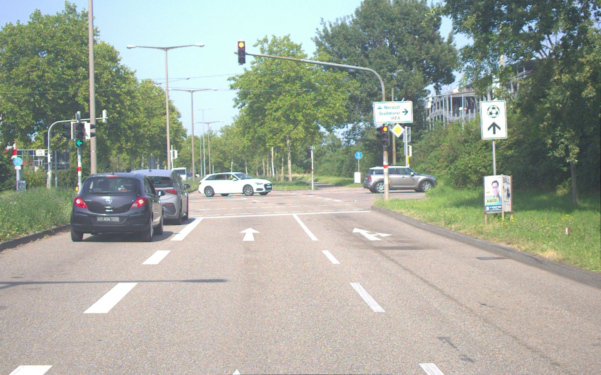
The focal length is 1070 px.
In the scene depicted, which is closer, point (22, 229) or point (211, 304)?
point (211, 304)

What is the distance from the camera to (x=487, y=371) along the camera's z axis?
8.32 meters

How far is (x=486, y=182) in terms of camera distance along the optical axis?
139 ft

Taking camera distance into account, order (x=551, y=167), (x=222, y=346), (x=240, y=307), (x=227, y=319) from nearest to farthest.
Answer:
1. (x=222, y=346)
2. (x=227, y=319)
3. (x=240, y=307)
4. (x=551, y=167)

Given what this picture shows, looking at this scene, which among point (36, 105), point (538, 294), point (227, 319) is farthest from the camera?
point (36, 105)

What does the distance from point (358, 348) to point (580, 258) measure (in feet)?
25.1

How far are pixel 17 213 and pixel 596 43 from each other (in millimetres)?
13277

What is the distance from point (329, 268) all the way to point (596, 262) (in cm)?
411

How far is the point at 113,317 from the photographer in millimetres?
11229

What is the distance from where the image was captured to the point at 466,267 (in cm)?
1716

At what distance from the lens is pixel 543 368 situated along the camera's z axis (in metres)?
8.34

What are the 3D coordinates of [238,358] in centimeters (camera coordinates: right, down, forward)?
(-50, 144, 884)

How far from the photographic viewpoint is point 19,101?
74616 millimetres

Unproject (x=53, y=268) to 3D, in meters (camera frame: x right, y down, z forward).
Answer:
(-3.83, 1.31, 16.76)

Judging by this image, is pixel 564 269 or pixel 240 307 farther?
pixel 564 269

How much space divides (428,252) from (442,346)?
35.6ft

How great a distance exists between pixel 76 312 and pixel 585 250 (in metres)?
8.45

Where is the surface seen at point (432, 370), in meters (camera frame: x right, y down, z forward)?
(1.05, 1.45, 8.36)

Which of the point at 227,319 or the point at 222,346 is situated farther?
the point at 227,319

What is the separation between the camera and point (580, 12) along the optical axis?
82.7 ft

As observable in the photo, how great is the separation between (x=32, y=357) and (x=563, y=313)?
5.78m

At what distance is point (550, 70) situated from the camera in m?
25.8

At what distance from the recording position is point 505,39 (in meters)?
27.6
